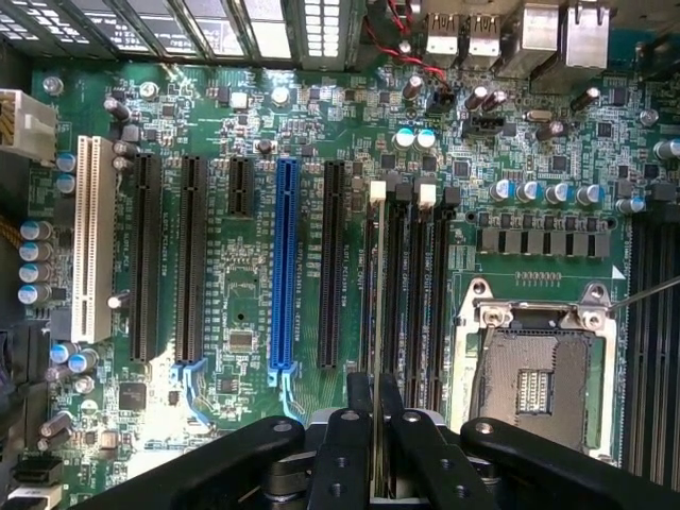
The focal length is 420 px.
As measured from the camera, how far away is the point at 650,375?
193mm

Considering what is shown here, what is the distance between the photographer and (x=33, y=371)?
0.173m

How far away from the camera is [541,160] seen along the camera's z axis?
19.1 cm

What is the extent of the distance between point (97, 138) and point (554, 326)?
0.703 ft

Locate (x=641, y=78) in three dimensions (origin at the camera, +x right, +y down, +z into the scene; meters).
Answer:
(0.140, -0.084, 0.192)

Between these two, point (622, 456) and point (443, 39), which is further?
point (622, 456)

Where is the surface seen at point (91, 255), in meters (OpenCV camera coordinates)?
(-0.101, -0.002, 0.170)

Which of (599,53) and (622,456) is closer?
(599,53)

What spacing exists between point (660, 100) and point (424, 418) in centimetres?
19.1

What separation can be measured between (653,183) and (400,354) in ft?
0.462

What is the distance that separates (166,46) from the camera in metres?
0.174

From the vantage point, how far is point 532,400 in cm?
19.1

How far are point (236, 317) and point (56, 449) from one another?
10.0cm

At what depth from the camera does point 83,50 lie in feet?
0.578

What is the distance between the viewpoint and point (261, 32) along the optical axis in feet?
0.529

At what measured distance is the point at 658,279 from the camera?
7.55 inches

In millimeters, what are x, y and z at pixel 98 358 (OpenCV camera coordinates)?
(-108, 44, 186)

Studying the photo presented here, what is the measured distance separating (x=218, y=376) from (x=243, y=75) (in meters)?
0.135

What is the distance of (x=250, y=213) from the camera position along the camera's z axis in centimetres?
18.3

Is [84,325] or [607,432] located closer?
[84,325]

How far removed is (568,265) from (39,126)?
0.236 m
